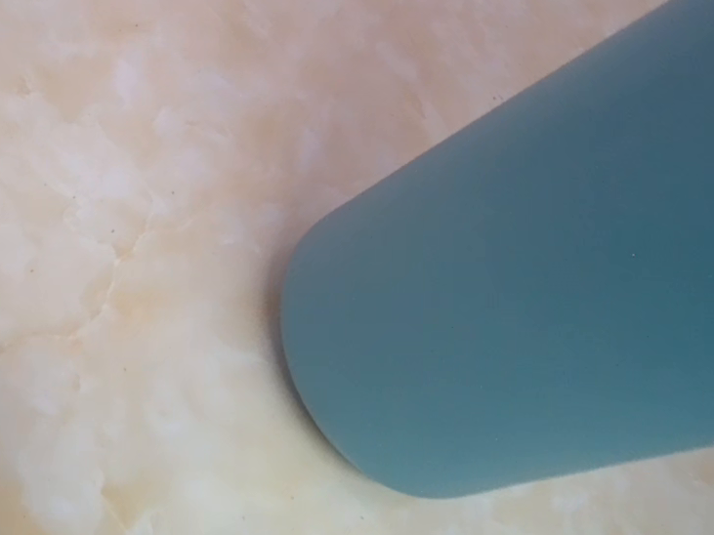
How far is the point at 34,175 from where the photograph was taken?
19.9 centimetres

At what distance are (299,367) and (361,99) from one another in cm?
14.1

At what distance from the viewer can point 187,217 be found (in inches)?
9.19

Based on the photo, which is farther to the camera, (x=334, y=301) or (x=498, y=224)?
(x=334, y=301)

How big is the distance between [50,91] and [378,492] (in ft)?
0.572

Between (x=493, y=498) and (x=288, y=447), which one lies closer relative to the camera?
(x=288, y=447)

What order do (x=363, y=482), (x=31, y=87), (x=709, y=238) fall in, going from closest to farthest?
(x=709, y=238)
(x=31, y=87)
(x=363, y=482)

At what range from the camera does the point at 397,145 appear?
322 mm

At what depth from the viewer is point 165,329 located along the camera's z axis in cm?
21.3

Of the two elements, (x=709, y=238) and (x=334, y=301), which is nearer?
(x=709, y=238)

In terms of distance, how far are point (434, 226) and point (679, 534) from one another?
0.207 m

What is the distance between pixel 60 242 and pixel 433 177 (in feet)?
0.374

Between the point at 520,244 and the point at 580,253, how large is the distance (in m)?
0.013

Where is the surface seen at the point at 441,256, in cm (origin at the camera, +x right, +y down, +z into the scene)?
(1.9, -0.3, 18.7)

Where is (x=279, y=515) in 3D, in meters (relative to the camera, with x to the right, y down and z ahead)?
(-0.026, 0.073, 0.217)

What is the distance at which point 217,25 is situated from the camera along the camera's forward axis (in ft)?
0.916

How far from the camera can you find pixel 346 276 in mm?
214

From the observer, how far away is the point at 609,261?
0.160m

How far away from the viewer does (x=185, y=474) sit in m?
0.200

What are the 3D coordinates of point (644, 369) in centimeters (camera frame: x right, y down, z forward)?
(5.4, 1.9, 16.6)

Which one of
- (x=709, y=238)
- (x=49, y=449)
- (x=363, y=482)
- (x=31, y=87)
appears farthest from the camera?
(x=363, y=482)

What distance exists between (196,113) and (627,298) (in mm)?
159

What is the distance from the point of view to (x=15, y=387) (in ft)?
0.568
